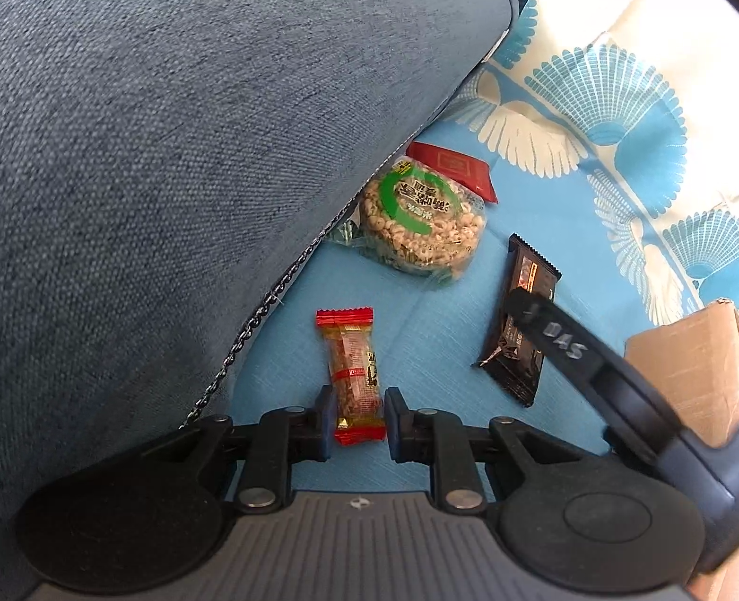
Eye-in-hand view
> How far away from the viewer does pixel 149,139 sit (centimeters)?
I'd estimate 3.9 centimeters.
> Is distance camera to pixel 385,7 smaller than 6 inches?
Yes
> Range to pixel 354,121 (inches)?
Looks like 3.6 inches.
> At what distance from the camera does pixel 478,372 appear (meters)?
0.207 meters or so.
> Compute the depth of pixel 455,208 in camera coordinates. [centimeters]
Somewhere near 22.3 centimeters.
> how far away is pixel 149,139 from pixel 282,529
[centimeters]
~6.7 centimeters
